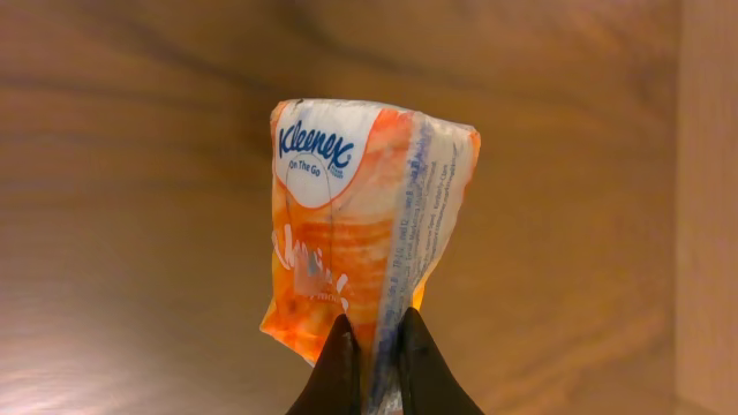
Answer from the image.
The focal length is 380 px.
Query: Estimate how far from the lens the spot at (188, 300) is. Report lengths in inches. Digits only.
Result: 6.7
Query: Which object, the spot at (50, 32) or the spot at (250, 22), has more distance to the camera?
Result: spot at (250, 22)
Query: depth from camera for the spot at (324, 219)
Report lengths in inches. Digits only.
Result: 3.3
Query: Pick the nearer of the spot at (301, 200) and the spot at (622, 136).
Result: spot at (301, 200)
